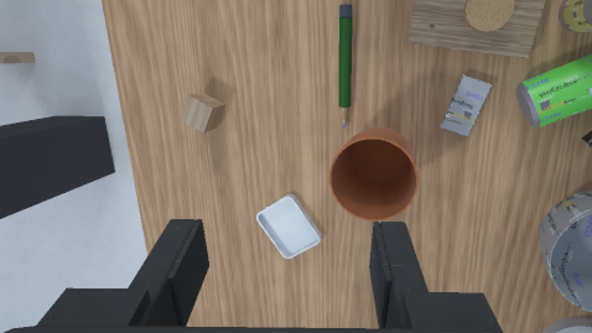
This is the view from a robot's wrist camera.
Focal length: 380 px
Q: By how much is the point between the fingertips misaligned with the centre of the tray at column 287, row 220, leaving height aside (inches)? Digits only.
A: 9
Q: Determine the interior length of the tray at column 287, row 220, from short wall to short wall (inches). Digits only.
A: 3
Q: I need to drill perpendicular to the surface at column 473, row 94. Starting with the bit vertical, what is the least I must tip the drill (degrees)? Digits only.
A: 0
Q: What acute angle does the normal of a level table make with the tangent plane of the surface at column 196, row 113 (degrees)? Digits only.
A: 90
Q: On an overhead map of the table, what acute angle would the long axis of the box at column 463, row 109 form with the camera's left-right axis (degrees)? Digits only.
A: 73
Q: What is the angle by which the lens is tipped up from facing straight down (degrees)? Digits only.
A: 24
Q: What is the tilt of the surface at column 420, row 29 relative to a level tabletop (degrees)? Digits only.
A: 0
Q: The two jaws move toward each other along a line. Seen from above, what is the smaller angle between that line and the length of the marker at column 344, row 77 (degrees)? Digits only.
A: 89
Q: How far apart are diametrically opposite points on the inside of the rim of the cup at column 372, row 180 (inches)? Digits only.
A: 4
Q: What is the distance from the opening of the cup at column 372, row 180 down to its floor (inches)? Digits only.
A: 4
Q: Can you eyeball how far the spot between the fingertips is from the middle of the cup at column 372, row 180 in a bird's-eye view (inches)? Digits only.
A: 3
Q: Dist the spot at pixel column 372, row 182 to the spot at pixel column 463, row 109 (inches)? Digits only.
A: 6
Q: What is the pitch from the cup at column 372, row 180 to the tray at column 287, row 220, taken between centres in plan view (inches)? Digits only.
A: 7
